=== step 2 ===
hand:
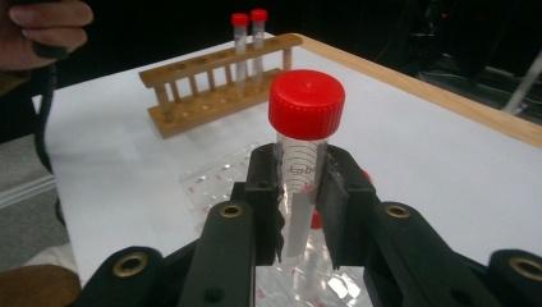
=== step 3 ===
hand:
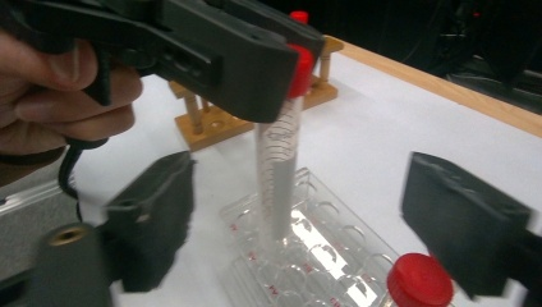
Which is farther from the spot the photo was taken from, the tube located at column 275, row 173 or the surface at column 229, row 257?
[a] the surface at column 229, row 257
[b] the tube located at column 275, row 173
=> a
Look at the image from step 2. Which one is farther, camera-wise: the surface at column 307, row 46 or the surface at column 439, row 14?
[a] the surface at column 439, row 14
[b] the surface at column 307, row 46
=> a
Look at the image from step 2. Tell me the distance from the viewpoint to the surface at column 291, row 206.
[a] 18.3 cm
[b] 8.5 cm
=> b
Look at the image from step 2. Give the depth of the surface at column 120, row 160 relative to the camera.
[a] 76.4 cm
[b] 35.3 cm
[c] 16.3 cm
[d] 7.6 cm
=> b
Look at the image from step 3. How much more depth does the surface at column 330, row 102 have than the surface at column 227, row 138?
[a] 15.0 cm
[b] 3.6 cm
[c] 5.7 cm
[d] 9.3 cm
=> c
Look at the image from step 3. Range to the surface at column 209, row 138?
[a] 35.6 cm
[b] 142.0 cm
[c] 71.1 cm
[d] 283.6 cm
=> a
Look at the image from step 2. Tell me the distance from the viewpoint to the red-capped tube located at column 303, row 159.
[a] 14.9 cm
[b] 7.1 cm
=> b
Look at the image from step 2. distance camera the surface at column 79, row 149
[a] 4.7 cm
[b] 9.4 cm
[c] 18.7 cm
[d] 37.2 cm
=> d
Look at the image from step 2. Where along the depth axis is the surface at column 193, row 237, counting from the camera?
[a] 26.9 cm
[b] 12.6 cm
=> a
